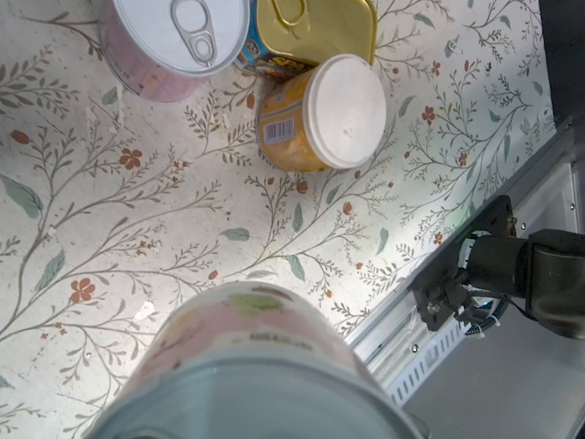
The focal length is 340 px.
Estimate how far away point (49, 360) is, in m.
0.219
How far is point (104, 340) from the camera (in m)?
0.234
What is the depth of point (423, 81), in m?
0.355
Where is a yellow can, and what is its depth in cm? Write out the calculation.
Position in the image: (321, 120)
Opposite edges: (299, 76), (349, 167)
Size in pixels = sqrt((349 - 299)**2 + (167 - 76)**2) = 104 px
Real size ~ 6.4 cm
Distance from the camera = focal length * real size / size in pixels = 340 * 6.4 / 104 = 20.9 cm
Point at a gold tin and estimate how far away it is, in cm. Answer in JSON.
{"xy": [311, 18], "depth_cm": 22.9}
